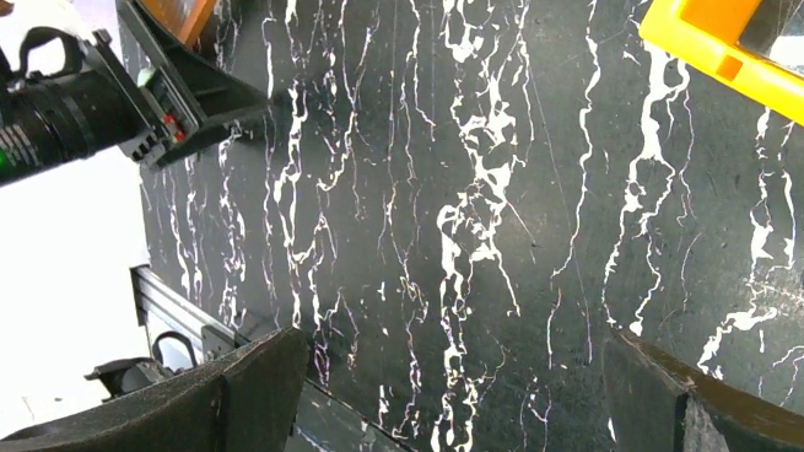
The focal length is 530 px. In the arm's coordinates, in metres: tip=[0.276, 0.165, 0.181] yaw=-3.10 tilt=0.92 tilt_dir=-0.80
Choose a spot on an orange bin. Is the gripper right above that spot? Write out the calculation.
Orange bin: at (706, 9)
Spot straight below the gripper: (673, 252)
Gap right in the image ~ 0.027 m
Gap up in the image ~ 0.100 m
Image right, in the arm's axes = (cos(yaw), sin(yaw)) = (cos(-3.10), sin(-3.10)) = (-0.999, -0.042)
Image up, in the arm's axes = (-sin(yaw), cos(yaw)) = (0.042, -0.999)
Move = gap right * image right + gap up * image up = 0.027 * (-0.999, -0.042) + 0.100 * (0.042, -0.999) = (-0.023, -0.101) m
Goal = tip + move = (0.276, 0.165) + (-0.023, -0.101) = (0.253, 0.064) m
Length of the move = sqrt((-0.023)**2 + (-0.101)**2) = 0.104 m
Lined up (within 0.02 m)? 0.104 >= 0.02, so no
